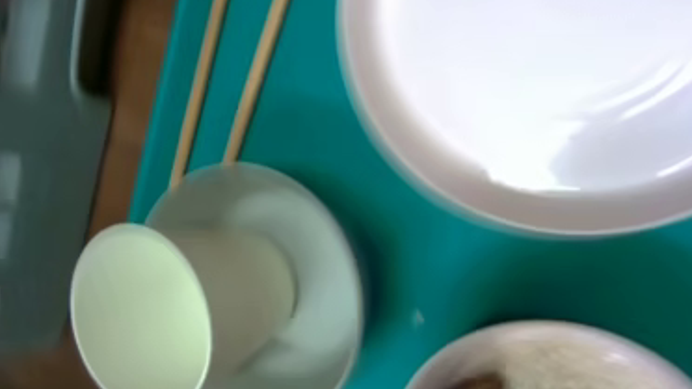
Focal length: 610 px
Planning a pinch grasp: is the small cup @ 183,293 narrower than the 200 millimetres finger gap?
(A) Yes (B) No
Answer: (A) Yes
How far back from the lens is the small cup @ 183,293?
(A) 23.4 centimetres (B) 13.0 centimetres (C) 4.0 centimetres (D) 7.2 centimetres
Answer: (A) 23.4 centimetres
